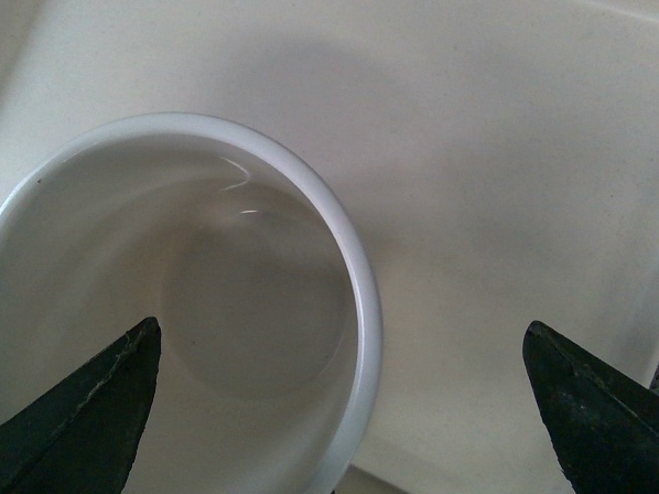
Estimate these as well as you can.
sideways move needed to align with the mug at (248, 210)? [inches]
Left 1.3 inches.
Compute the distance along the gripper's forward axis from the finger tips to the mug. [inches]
~3.3 inches.
